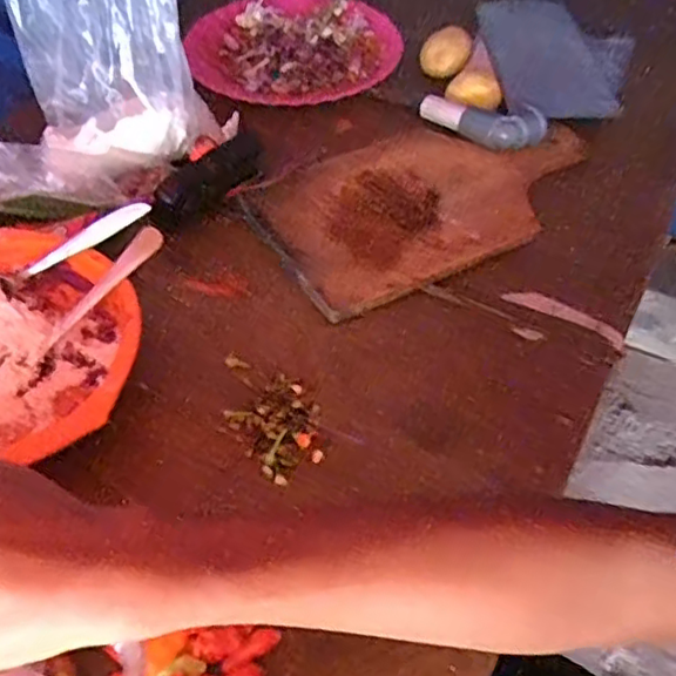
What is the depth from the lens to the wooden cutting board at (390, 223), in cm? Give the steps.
Edge pixels: (284, 263), (576, 134)
Physical size across the line of sight ≈ 26.6 cm
Apparent size = √((576 - 284)² + (263 - 134)²) = 319 px
Focal length ≈ 720 px
Depth = focal length × physical size / apparent size = 720 × 26.6 / 319 = 60.0 cm
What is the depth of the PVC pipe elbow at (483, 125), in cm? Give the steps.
Edge pixels: (418, 113), (548, 131)
Physical size across the line of sight ≈ 11.6 cm
Apparent size = √((548 - 418)² + (131 - 113)²) = 131 px
Depth = focal length × physical size / apparent size = 720 × 11.6 / 131 = 63.8 cm
